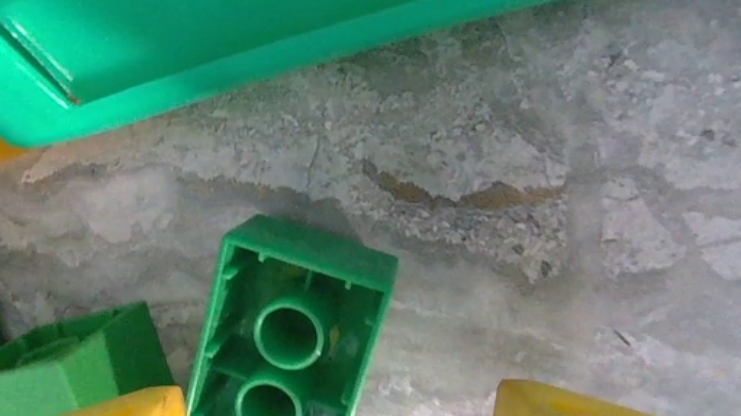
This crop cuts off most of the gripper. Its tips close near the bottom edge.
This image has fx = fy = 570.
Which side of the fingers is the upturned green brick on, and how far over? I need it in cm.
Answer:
left 1.1cm
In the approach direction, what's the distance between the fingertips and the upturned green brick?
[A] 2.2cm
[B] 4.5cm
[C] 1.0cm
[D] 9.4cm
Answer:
C
